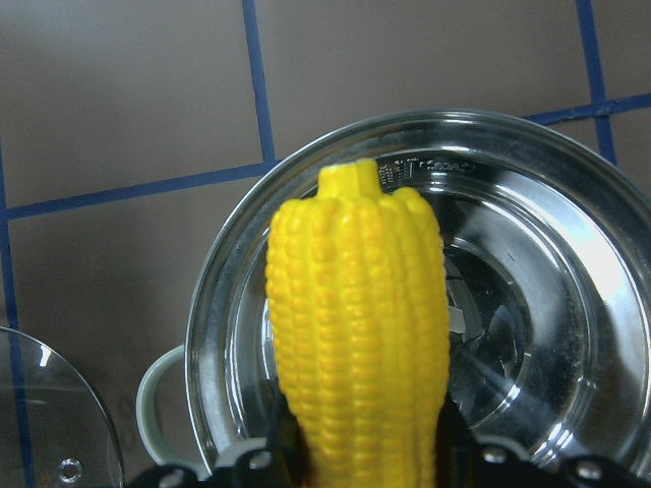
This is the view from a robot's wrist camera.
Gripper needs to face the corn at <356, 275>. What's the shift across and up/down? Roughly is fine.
left 0 centimetres, then up 5 centimetres
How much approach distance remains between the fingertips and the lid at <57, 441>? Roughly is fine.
22 centimetres
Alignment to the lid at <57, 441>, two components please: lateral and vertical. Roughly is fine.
left 24 centimetres, then down 13 centimetres
